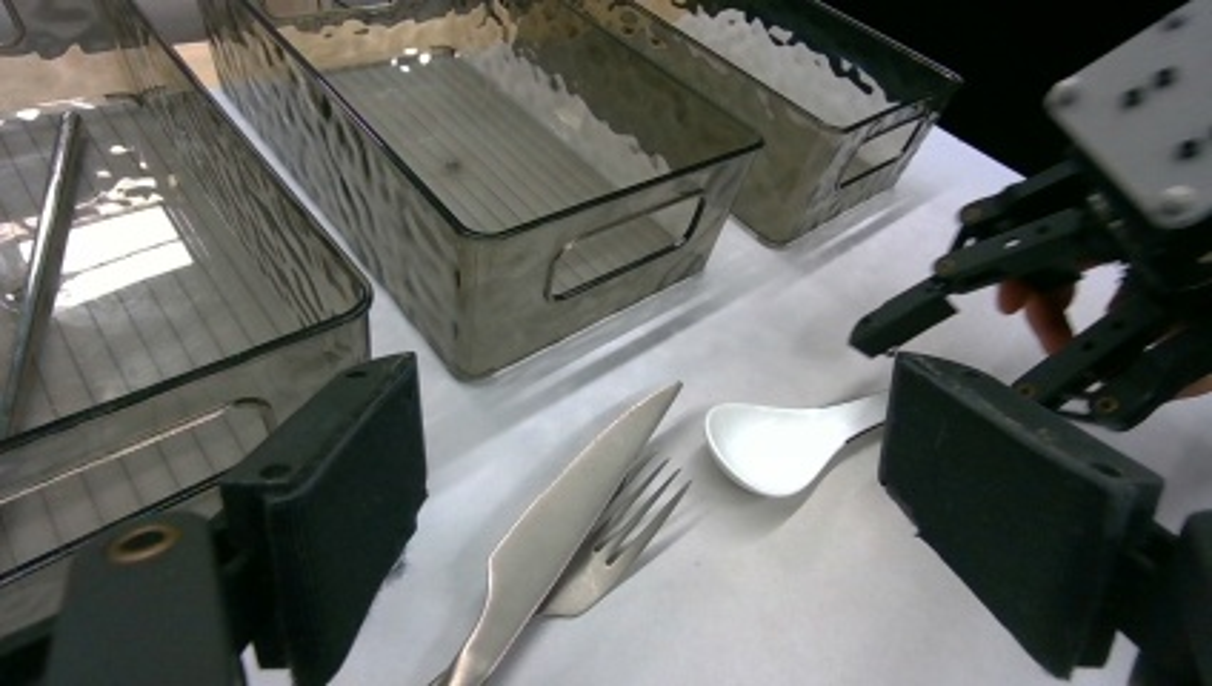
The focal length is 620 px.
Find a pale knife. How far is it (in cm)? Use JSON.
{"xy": [544, 535], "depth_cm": 19.5}
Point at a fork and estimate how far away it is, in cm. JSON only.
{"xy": [607, 553], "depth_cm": 21.2}
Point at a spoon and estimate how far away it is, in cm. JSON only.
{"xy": [776, 444], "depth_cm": 25.0}
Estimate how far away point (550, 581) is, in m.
0.189
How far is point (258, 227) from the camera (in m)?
0.229
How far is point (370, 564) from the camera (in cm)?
7.9
